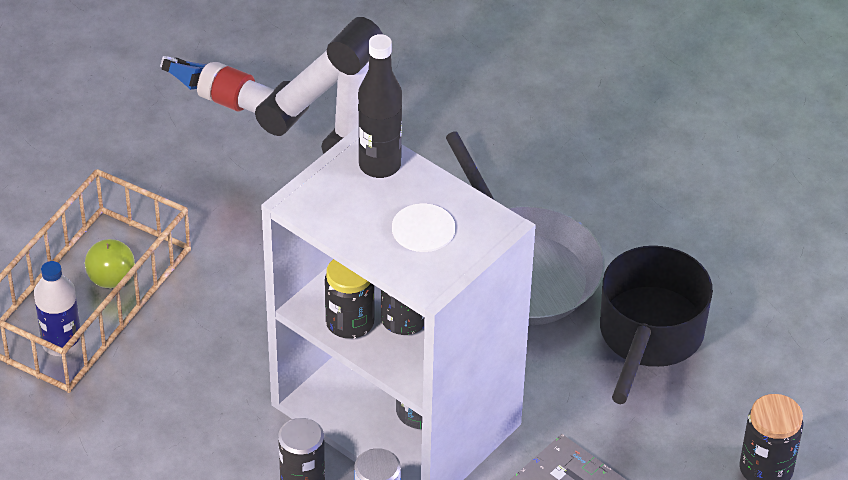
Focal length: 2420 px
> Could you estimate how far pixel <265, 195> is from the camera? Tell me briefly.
Looks like 398 centimeters.
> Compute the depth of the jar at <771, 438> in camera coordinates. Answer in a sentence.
I'd say 350 centimeters.
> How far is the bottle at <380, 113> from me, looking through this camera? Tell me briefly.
About 330 centimeters from the camera.
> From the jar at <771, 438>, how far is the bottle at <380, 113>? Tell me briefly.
Looks like 75 centimeters.
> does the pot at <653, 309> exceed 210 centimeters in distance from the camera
yes
